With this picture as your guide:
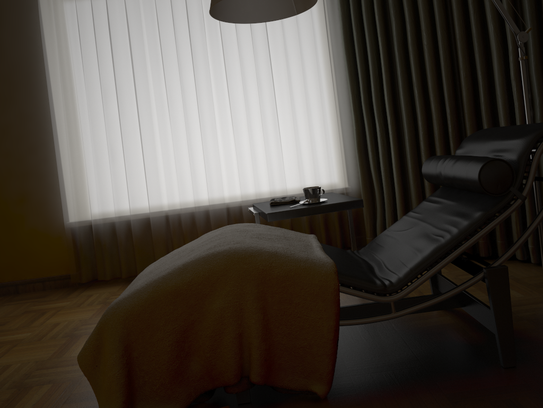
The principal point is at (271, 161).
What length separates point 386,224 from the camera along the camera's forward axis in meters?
3.17

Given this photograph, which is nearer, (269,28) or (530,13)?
(530,13)

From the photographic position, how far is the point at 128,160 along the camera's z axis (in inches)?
132

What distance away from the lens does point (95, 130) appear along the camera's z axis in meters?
3.35

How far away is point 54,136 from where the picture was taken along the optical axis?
335 centimetres

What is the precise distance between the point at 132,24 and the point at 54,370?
229 centimetres

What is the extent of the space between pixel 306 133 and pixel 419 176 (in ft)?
2.83

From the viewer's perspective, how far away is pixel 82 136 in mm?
3352

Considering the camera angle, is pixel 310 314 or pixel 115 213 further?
pixel 115 213

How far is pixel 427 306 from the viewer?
1.58m

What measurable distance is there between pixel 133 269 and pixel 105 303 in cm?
49

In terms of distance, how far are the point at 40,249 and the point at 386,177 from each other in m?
2.55

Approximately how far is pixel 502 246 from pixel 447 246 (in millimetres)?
1426

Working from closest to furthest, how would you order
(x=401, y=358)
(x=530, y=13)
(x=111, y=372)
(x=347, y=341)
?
(x=111, y=372) → (x=401, y=358) → (x=347, y=341) → (x=530, y=13)

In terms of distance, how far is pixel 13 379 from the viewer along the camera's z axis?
1971 millimetres

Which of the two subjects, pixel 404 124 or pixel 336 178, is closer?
pixel 404 124

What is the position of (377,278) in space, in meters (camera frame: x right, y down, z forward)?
(0.37, 0.41, 1.65)

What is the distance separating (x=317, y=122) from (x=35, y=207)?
7.10 ft

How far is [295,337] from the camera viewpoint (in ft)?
5.06

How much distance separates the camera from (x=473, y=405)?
1.39 m

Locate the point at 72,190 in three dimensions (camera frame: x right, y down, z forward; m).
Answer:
(-1.42, 0.21, 3.33)

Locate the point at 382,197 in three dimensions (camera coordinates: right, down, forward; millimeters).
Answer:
(762, 249, 3230)

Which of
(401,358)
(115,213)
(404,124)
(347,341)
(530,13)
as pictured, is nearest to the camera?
(401,358)
